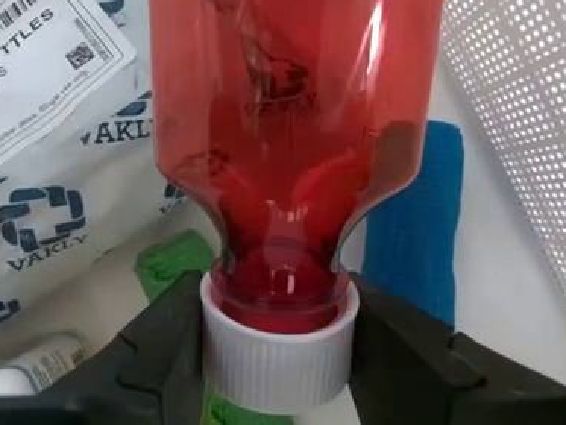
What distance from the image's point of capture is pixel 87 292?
7.61 inches

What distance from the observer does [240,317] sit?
80mm

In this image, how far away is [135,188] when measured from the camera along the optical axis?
0.571 feet

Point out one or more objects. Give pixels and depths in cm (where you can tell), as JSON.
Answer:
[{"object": "blue block", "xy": [416, 236], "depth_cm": 18.9}, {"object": "red white-capped bottle", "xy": [292, 99], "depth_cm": 6.9}, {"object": "green tube", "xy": [178, 266]}]

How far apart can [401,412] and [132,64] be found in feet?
0.434

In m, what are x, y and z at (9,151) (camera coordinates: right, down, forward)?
(-0.089, -0.020, 0.150)

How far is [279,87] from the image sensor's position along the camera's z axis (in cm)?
6.8

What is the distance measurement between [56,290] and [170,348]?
5.72 inches

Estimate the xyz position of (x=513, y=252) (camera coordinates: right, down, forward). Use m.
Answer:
(0.094, 0.016, 0.212)

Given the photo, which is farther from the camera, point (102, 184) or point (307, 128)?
point (102, 184)

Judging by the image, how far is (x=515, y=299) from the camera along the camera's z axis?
8.31 inches

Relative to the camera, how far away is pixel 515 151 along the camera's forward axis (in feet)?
0.687

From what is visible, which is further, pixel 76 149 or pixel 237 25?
pixel 76 149

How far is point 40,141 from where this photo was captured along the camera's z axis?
0.496ft

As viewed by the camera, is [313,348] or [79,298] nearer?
[313,348]

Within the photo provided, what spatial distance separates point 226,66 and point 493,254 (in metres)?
0.175

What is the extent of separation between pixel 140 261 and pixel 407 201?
10.6 cm

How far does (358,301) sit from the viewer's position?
90mm
